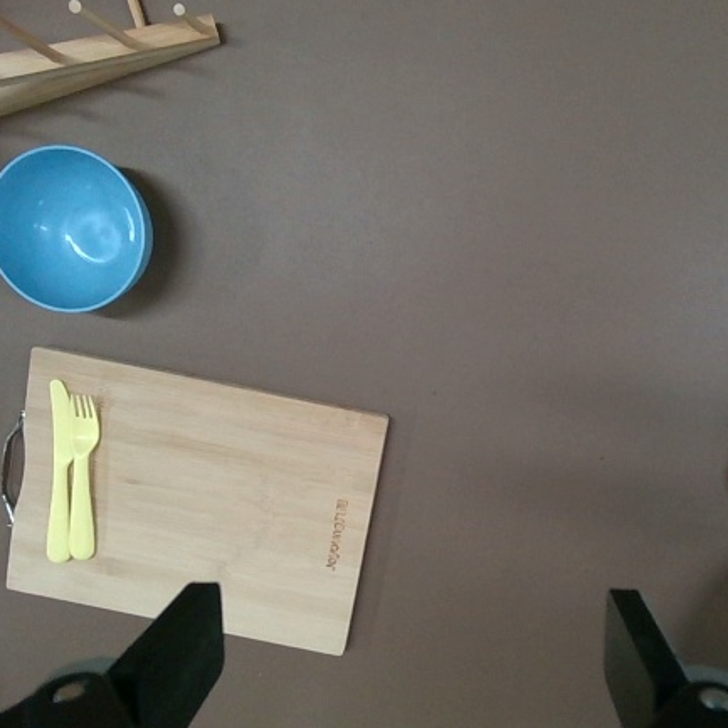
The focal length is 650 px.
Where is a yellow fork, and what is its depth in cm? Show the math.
Position in the image: (86, 421)
Endpoints: (83, 559), (85, 396)
Apparent size = sqrt((85 - 83)^2 + (559 - 396)^2) = 163 px
Physical size: about 15.4 cm
Distance = focal length * physical size / apparent size = 650 * 15.4 / 163 = 61.4 cm
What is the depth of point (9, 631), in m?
0.630
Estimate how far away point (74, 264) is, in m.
0.570
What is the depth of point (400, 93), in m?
0.565
